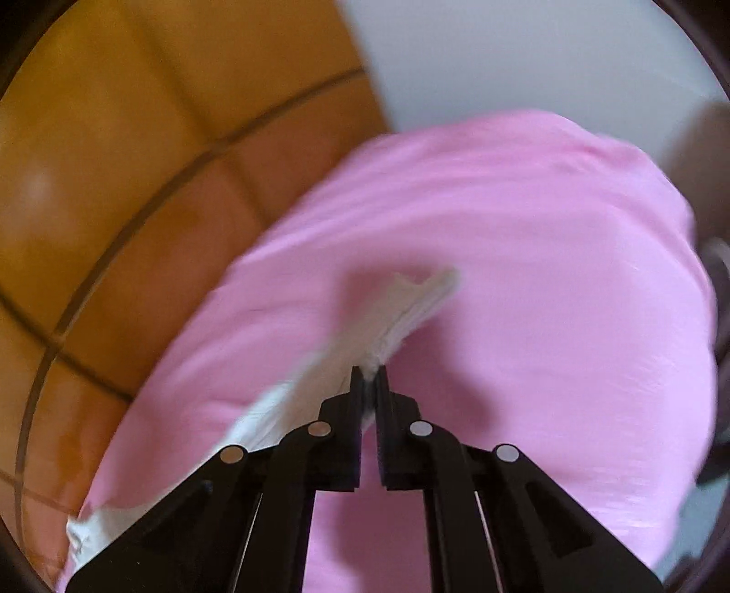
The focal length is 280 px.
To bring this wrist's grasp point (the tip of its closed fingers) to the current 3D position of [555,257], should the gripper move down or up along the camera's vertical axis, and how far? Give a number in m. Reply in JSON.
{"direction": "up", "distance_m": 0.073}

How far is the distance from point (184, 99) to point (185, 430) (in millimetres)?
428

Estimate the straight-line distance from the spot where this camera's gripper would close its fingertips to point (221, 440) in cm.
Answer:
16.0

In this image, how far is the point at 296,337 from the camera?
243 millimetres

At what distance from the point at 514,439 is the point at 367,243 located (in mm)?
222

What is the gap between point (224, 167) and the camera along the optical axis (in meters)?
0.359

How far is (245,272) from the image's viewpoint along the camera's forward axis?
1.198ft

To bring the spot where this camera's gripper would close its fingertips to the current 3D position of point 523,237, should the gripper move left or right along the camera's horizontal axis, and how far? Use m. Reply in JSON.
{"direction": "right", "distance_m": 0.132}

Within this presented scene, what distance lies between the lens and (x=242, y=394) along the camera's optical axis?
22.8 cm

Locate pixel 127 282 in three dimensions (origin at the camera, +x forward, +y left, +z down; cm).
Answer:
(29.7, 33.9, -3.2)

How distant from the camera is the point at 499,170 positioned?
0.266m

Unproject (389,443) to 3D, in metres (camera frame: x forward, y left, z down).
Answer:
(0.070, -0.007, 0.038)

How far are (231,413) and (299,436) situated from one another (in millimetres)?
188

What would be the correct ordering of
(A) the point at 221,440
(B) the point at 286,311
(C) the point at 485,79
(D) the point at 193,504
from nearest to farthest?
(D) the point at 193,504
(A) the point at 221,440
(B) the point at 286,311
(C) the point at 485,79

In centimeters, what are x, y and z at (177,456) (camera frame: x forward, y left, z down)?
(21.2, 19.4, 15.8)

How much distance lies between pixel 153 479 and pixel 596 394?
0.409m

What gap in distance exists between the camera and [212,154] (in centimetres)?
33.3

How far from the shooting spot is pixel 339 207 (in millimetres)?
363

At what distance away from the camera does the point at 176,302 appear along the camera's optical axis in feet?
1.210

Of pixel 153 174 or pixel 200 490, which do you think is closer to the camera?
pixel 200 490

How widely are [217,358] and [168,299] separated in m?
0.176

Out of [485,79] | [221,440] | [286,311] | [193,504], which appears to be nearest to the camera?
[193,504]

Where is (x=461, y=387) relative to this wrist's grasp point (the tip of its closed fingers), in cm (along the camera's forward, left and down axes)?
(2.6, -5.7, 1.3)

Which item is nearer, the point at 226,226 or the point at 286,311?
the point at 286,311

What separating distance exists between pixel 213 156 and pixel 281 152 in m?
0.130

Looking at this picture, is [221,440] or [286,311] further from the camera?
[286,311]

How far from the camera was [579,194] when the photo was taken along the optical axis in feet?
0.676
